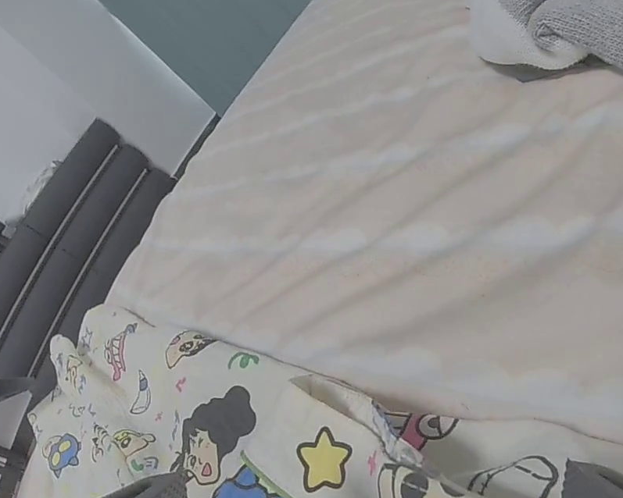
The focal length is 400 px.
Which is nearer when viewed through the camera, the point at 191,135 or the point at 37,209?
the point at 37,209

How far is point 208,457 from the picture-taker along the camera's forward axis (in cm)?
19.8

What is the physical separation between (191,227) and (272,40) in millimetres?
1620

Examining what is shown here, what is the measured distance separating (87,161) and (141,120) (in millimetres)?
348

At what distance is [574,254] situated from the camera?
15.1cm

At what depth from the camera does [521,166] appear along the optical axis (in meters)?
0.199

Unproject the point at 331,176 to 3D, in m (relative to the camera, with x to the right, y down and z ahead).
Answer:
(0.016, -0.057, 0.319)

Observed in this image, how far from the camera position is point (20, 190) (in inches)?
63.61

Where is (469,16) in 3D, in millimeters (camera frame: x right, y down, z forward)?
(146, -228, 343)

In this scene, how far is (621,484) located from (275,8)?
75.09 inches

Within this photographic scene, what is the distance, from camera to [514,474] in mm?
113

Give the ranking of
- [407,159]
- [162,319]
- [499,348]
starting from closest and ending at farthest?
[499,348] < [407,159] < [162,319]

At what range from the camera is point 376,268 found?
0.746 ft

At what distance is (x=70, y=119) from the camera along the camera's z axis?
1726 mm

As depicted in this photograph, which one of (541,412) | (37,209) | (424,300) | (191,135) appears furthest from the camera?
(191,135)

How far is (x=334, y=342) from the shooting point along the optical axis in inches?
8.49

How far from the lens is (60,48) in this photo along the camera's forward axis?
1639 millimetres

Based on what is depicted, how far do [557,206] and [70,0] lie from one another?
2265 millimetres

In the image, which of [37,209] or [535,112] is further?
[37,209]

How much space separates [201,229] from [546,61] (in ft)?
1.187

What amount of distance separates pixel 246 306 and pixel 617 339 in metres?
0.235

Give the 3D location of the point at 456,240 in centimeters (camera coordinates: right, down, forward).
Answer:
(7.4, -0.5, 20.0)

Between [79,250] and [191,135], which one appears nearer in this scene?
[79,250]
